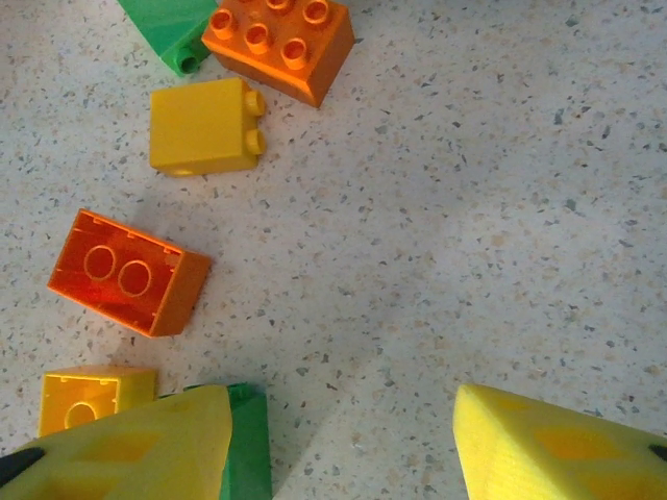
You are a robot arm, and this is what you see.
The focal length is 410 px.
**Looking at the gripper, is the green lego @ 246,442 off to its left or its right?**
left

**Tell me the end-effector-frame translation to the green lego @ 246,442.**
left 30 mm / down 40 mm / forward 22 mm

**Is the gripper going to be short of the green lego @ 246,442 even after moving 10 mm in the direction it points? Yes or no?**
yes

